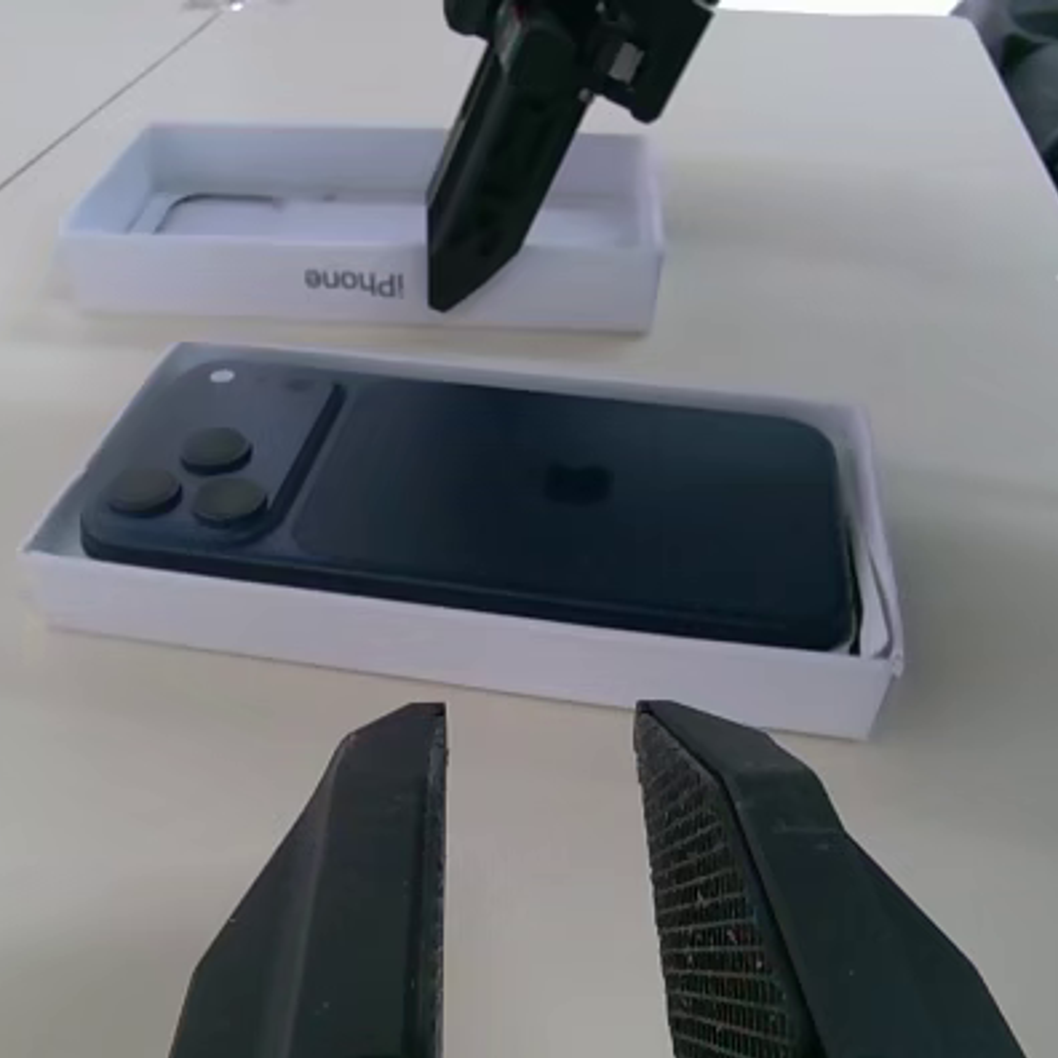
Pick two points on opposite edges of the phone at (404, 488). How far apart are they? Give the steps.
Real size ≈ 15.2 cm
Opposite edges: (115, 456), (847, 539)
Size in the image = √((847 − 115)² + (539 − 456)²) = 737 px
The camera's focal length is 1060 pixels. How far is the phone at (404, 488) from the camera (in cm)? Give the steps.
Depth = focal length × real size ÷ size in the image = 1060 × 15.2 ÷ 737 = 21.9 cm
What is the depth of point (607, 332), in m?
0.31
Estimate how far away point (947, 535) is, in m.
0.24
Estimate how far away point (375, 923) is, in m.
0.07
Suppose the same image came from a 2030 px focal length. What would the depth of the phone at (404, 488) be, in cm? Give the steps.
Depth = focal length × real size ÷ size in the image = 2030 × 15.2 ÷ 737 = 41.9 cm
